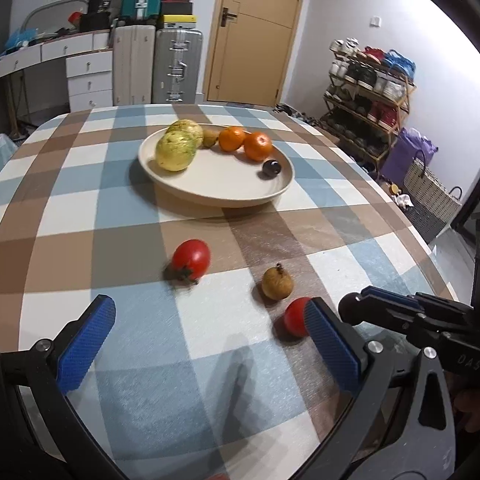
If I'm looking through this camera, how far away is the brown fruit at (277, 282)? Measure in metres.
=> Around 0.161 metres.
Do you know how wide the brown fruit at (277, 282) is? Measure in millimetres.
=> That'd be about 24 millimetres.
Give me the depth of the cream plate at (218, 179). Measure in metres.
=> 0.276 metres or so.
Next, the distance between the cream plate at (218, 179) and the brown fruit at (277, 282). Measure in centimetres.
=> It comes to 15.9 centimetres.
